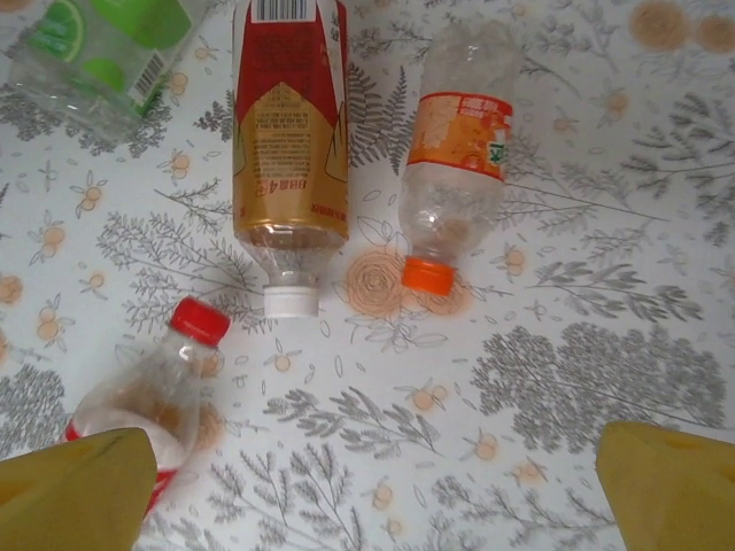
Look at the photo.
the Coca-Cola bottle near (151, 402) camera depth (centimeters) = 27.4
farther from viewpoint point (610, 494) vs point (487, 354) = point (487, 354)
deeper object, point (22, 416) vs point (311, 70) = point (22, 416)
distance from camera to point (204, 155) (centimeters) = 29.9
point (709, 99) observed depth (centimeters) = 30.3
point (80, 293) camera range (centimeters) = 28.6
